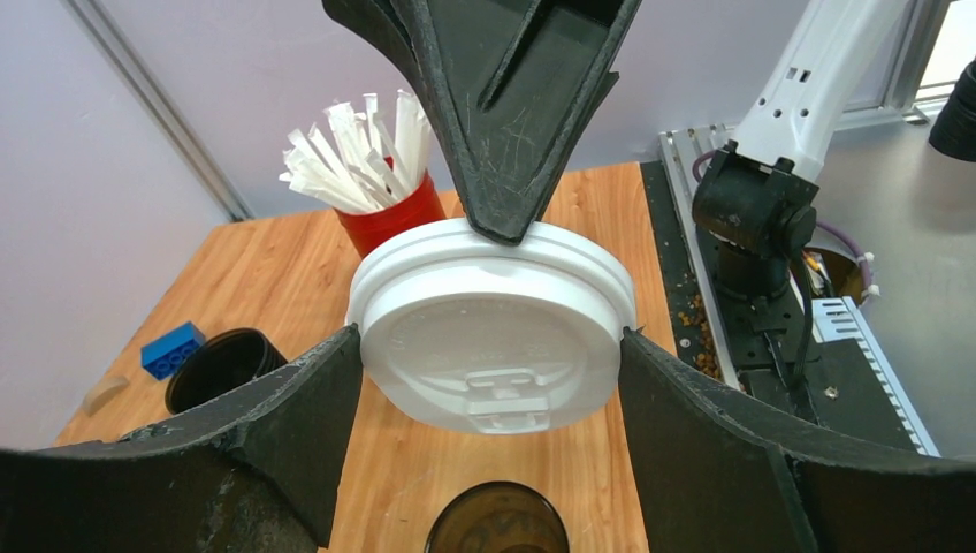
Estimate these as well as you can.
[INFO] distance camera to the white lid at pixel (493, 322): 5.1 in
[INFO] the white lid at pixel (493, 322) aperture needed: 3.0 in
